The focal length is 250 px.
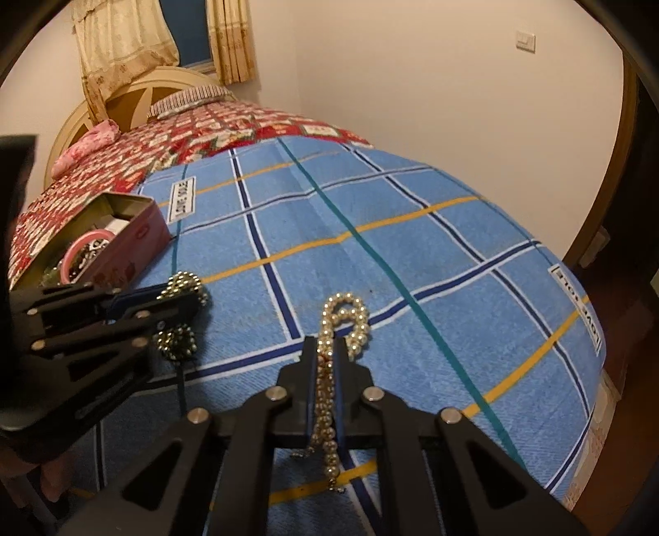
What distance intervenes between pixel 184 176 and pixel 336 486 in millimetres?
389

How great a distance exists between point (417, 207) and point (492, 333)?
13.7 centimetres

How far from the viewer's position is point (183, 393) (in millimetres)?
125

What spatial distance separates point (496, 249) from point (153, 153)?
2.575 feet

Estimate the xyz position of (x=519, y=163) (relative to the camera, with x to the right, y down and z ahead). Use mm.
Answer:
(821, -488, 712)

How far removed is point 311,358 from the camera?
100 mm

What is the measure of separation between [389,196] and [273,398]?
21.8 cm

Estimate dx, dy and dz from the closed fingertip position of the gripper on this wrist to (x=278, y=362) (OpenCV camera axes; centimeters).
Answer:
(-2.6, 1.0, 0.9)

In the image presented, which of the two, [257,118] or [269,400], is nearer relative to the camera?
[269,400]

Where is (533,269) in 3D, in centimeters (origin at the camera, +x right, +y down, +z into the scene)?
(18.0, -1.0, 15.7)

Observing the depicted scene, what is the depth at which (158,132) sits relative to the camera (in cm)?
84.2

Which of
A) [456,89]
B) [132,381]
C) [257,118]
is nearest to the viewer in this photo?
[132,381]

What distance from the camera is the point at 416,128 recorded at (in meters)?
1.114

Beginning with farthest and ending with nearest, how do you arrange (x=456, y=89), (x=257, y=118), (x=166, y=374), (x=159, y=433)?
(x=456, y=89)
(x=257, y=118)
(x=166, y=374)
(x=159, y=433)

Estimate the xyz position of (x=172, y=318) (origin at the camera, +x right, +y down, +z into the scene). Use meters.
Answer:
(-0.084, 0.021, 0.124)

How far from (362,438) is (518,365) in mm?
118

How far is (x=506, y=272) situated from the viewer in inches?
6.28

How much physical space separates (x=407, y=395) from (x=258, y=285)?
0.122 meters

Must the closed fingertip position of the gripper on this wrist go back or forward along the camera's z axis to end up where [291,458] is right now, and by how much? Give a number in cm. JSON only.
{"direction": "back", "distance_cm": 2.7}

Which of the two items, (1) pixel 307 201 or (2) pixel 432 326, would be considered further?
(1) pixel 307 201

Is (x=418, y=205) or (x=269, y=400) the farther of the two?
(x=418, y=205)

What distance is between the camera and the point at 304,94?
185.2 centimetres

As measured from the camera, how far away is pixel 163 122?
112.4cm

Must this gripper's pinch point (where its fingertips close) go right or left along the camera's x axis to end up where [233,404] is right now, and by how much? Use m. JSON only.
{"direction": "left", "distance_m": 0.050}

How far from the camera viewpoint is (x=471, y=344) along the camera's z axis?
0.426 feet

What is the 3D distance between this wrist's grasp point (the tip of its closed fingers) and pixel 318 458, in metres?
0.057

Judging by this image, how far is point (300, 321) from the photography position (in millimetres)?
155
